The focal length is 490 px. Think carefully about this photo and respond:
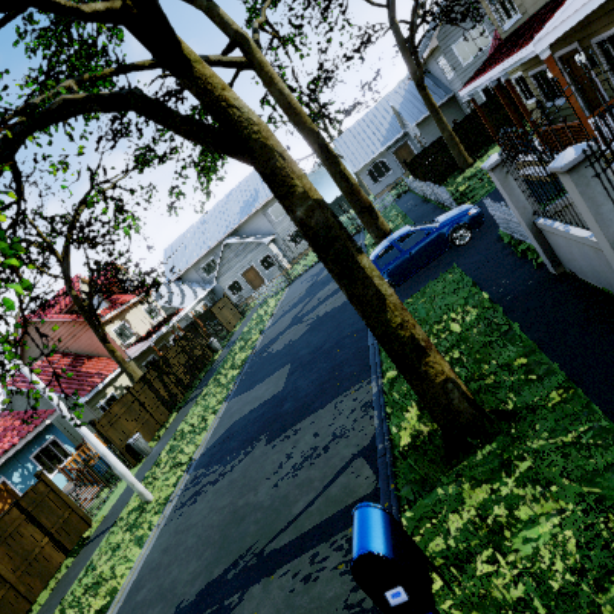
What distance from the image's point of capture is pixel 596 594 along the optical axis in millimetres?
3979

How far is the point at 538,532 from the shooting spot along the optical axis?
16.0ft

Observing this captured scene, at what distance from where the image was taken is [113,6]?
6007 mm

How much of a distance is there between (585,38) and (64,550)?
830 inches

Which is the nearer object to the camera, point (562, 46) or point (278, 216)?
point (562, 46)

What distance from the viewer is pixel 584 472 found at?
5147mm

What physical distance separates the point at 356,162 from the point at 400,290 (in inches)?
1268

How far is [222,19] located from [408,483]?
66.8 ft

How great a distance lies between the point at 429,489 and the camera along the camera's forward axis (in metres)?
6.57

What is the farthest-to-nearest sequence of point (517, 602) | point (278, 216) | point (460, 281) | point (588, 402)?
point (278, 216) → point (460, 281) → point (588, 402) → point (517, 602)

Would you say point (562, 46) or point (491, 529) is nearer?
point (491, 529)

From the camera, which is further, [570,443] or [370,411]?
[370,411]

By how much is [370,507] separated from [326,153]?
63.3ft

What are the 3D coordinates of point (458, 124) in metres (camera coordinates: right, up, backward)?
(8.09, 9.62, -28.33)

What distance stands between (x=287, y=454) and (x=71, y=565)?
339 inches

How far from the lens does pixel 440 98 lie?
3628 cm

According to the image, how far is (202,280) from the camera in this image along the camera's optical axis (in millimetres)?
49728

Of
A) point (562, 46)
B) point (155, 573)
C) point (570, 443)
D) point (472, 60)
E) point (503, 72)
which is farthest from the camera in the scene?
point (472, 60)

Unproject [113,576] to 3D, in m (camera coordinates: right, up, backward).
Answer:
(-4.75, -6.64, -11.04)

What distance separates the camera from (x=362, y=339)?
1453 cm

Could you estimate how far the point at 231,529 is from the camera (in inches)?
368

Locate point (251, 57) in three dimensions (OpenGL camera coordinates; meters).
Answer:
(-2.38, 10.07, -21.28)

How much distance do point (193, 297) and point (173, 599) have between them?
3796cm
